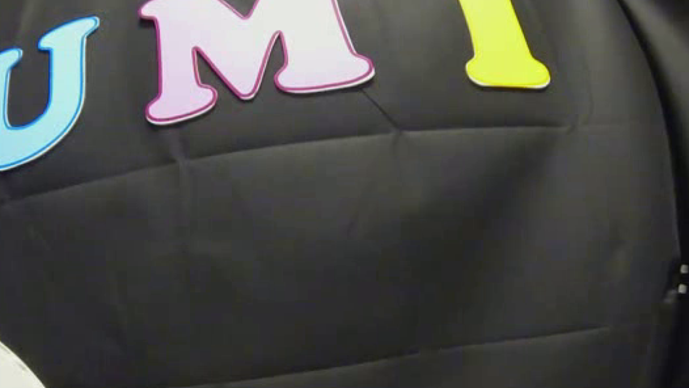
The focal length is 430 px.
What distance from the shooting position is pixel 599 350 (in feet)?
2.01

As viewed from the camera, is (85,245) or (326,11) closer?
(85,245)

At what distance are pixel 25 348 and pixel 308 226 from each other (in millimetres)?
539

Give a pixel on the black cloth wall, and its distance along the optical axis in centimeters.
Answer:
(329, 298), 59.7 centimeters

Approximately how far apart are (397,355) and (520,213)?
1.045 ft

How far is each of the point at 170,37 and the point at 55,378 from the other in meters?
0.69

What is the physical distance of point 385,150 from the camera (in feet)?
2.10

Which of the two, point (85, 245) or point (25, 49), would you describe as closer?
point (85, 245)

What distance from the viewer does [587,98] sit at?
0.68 m

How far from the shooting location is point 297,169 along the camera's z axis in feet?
2.05

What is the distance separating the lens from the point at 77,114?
0.62 meters

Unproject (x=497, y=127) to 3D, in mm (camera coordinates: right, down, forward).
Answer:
(241, -131, 657)

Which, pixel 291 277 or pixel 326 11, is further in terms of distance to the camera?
pixel 326 11

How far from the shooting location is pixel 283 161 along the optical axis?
62.6 centimetres

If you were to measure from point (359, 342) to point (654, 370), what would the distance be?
613mm

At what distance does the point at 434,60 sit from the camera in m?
0.67

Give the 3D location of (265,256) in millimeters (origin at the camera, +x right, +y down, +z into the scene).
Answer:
(-113, 100, 601)

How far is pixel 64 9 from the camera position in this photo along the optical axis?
658 mm
